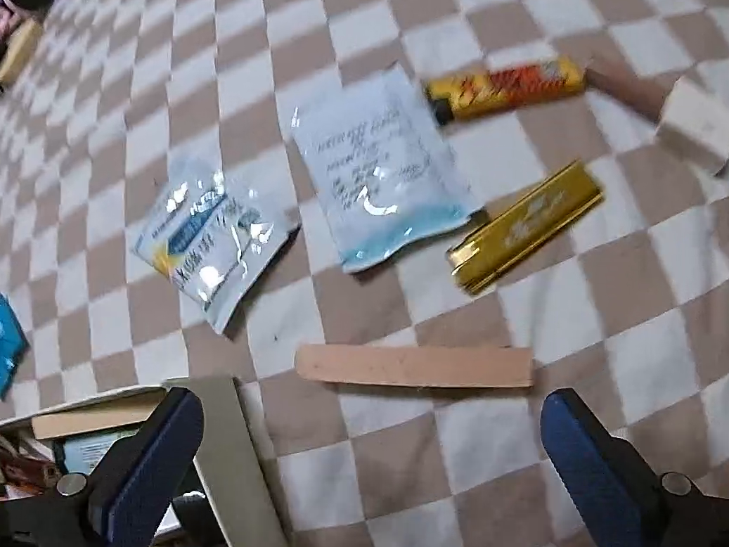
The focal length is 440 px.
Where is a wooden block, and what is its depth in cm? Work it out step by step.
Position in the image: (410, 367)
Opposite edges: (294, 364), (531, 368)
Apparent size = sqrt((531 - 294)**2 + (368 - 364)**2) = 237 px
Real size ~ 9.6 cm
Depth = focal length * real size / apparent size = 440 * 9.6 / 237 = 17.8 cm
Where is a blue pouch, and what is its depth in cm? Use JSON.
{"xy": [4, 342], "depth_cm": 24.8}
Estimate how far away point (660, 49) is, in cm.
18.1
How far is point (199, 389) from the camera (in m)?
0.165
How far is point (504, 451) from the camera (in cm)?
16.4
